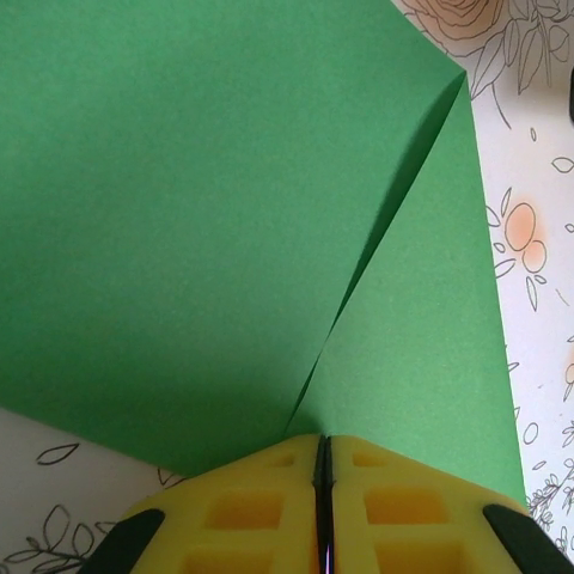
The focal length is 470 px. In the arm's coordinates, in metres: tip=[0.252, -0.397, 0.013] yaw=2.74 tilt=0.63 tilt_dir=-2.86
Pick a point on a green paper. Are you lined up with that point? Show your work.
Green paper: pixel (410, 379)
Where the gripper would land, going straight down: (321, 458)
Gap right in the picture: about 0.022 m
Gap up in the picture: about 0.013 m
Picture right, in the arm's axes = (cos(yaw), sin(yaw)) = (cos(2.74), sin(2.74)) = (-0.920, 0.391)
Picture up, in the arm's axes = (-sin(yaw), cos(yaw)) = (-0.391, -0.920)
Move = gap right * picture right + gap up * picture up = 0.022 * (-0.920, 0.391) + 0.013 * (-0.391, -0.920) = (-0.025, -0.003) m
Target = tip + move = (0.252, -0.397) + (-0.025, -0.003) = (0.227, -0.400) m
Distance to move = sqrt((-0.025)^2 + (-0.003)^2) = 0.025 m
Lined up (within 0.02 m)? 0.025 >= 0.02, so no
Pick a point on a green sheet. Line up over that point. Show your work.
Green sheet: pixel (169, 182)
Where the gripper would land, going straight down: (321, 458)
Gap right in the picture: about -0.029 m
Gap up in the picture: about 0.053 m
Picture right, in the arm's axes = (cos(yaw), sin(yaw)) = (cos(2.74), sin(2.74)) = (-0.920, 0.391)
Picture up, in the arm's axes = (-sin(yaw), cos(yaw)) = (-0.391, -0.920)
Move = gap right * picture right + gap up * picture up = -0.029 * (-0.920, 0.391) + 0.053 * (-0.391, -0.920) = (0.006, -0.060) m
Target = tip + move = (0.252, -0.397) + (0.006, -0.060) = (0.258, -0.457) m
Distance to move = sqrt(0.006^2 + (-0.060)^2) = 0.060 m
Already lined up (within 0.02 m)? 0.060 >= 0.02, so no
